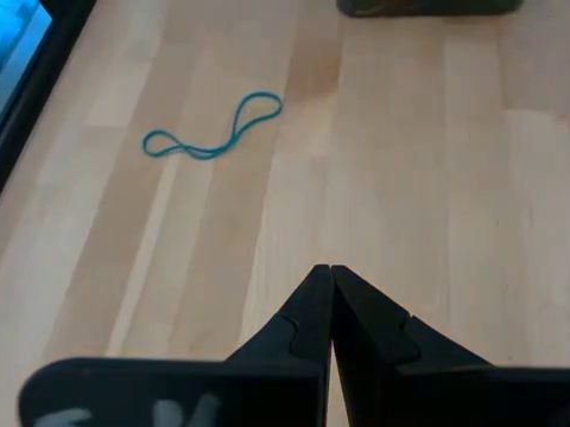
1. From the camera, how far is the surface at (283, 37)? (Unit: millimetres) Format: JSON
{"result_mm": 383}
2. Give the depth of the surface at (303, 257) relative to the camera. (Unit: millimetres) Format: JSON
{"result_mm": 283}
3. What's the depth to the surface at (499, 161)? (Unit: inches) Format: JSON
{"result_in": 11.8}
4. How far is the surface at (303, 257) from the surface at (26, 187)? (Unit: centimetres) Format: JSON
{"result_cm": 25.5}
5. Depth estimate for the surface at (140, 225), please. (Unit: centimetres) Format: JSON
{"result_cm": 30.9}
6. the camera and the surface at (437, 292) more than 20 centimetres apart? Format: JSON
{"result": true}
